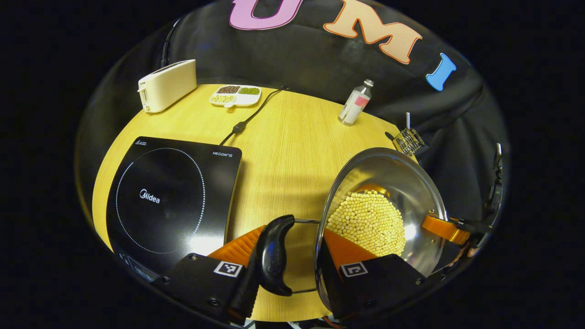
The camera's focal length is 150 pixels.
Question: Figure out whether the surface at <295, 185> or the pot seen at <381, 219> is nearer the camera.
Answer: pot seen at <381, 219>

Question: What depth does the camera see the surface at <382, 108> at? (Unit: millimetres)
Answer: 528

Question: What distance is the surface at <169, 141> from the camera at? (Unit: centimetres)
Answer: 20

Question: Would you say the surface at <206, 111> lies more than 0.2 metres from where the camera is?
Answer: Yes

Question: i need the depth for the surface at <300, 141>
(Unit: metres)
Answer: 0.35

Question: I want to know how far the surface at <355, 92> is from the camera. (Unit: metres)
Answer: 0.36

